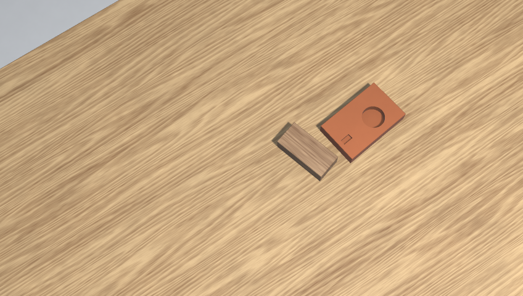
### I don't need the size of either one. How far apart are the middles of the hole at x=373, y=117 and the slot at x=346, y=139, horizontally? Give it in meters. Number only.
0.049

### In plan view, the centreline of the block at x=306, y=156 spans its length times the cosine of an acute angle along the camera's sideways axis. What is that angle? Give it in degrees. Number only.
41

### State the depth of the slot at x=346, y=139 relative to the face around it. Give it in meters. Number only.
0.004

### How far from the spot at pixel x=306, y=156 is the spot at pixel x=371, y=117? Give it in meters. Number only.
0.110

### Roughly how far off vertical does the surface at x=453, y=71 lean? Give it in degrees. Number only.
90

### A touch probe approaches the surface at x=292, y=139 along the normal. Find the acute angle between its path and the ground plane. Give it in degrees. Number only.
90

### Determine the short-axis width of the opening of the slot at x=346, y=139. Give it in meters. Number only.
0.007

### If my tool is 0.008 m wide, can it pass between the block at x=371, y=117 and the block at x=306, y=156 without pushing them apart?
yep

